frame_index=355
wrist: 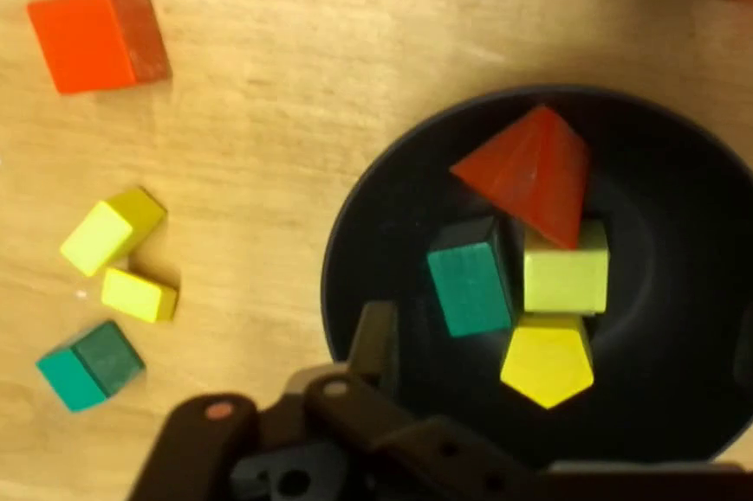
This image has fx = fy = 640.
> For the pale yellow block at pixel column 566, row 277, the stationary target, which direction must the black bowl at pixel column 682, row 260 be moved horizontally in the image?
Left.
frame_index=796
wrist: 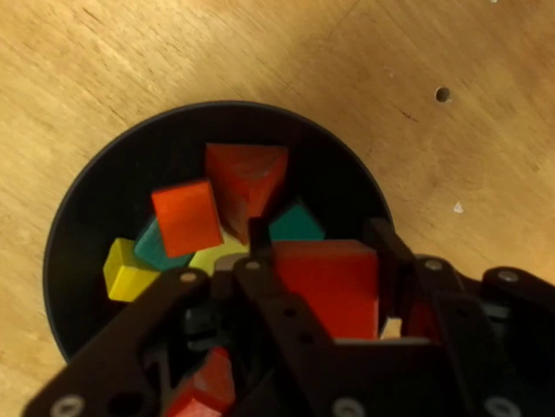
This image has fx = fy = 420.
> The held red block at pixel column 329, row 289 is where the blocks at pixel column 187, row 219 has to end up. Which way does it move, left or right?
Right.
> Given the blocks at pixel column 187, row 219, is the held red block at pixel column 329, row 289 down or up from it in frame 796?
Down.
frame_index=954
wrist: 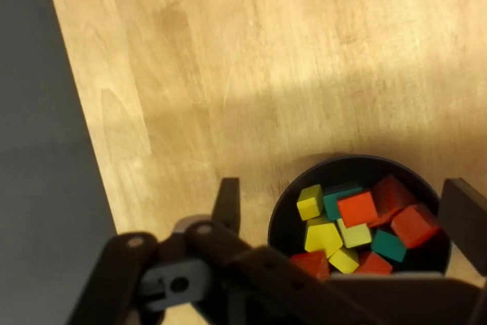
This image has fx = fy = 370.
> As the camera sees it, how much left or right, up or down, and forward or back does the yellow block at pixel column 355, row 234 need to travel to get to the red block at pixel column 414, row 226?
4.6 cm to the right, then 1.5 cm up, then 4.0 cm back.
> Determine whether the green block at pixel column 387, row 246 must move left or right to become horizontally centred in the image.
Left.
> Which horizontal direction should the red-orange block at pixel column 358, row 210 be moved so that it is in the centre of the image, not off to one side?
Left.
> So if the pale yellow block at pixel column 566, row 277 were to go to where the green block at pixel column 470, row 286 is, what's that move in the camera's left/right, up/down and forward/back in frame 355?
3.9 cm to the left, then 0.4 cm down, then 0.1 cm back.
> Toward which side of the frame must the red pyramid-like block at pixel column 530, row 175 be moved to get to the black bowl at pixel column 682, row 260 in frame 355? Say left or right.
Right.
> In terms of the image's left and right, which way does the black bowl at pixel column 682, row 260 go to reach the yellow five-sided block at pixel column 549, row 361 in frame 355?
Left.
